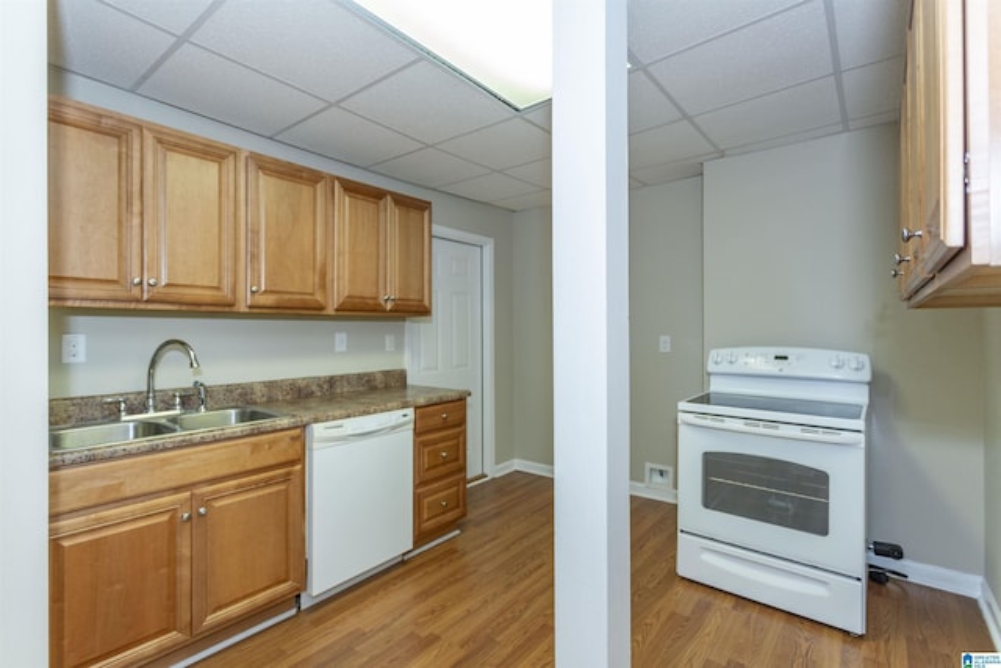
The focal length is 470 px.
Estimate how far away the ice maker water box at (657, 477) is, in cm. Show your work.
Edge pixels: (644, 475), (674, 475)
Actual span ≈ 21.8 cm
Span in pixels = 674 − 644 = 30 px
Distance from the camera = focal length × actual span ÷ span in pixels = 470 × 21.8 ÷ 30 = 341.5 cm
